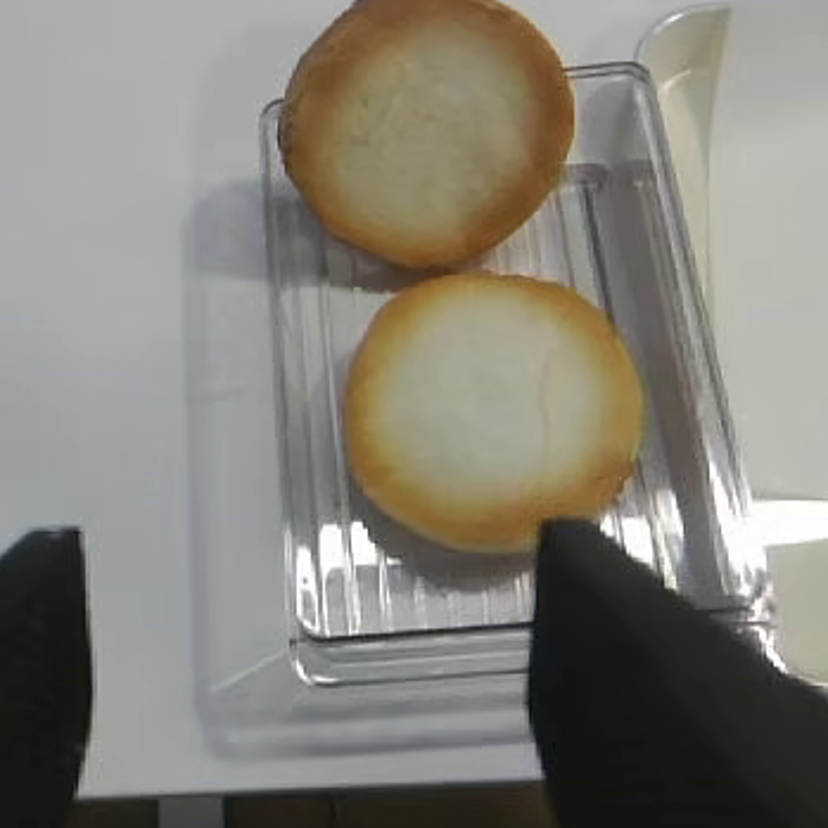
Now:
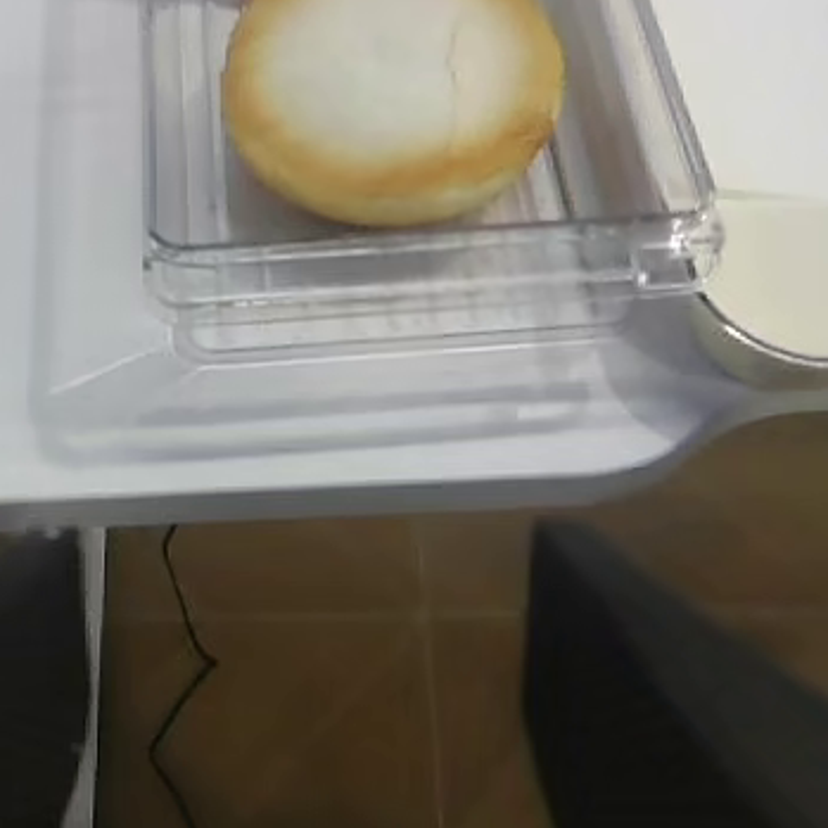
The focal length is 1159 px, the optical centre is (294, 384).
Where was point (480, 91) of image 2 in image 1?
[567, 434]
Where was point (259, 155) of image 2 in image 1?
[378, 498]
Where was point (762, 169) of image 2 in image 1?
[822, 467]
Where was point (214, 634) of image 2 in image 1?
hidden
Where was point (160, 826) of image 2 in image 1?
hidden
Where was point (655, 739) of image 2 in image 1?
on the gripper
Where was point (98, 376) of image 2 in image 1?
[249, 676]
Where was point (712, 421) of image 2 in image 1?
hidden
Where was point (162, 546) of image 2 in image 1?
hidden
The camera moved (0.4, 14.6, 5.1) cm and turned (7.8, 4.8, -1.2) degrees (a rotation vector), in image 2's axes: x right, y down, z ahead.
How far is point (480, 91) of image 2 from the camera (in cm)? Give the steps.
Match in image 1: (567, 434)
Lens distortion: small
Without the rotation = (567, 434) rotated by (-7.8, -4.8, 1.2) degrees = (467, 597)
Disparity in y = 597 - 91 = 506 px
Pixels from centre = 597 - 384 = 213 px
Depth = (focal length * move down - pixels from centre * move ahead) / disparity = (1159 * 14.6 - 213 * 5.1) / 506 = (16921.4 - 1086.3) / 506 = 15835.1 / 506 = 31.3 cm
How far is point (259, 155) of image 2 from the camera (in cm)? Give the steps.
Match in image 1: (378, 498)
Lens distortion: small
Without the rotation = (378, 498) rotated by (-7.8, -4.8, 1.2) degrees = (277, 661)
Disparity in y = 661 - 155 = 506 px
Pixels from centre = 661 - 384 = 277 px
Depth = (focal length * move down - pixels from centre * move ahead) / disparity = (1159 * 14.6 - 277 * 5.1) / 506 = (16921.4 - 1412.7) / 506 = 15508.7 / 506 = 30.6 cm
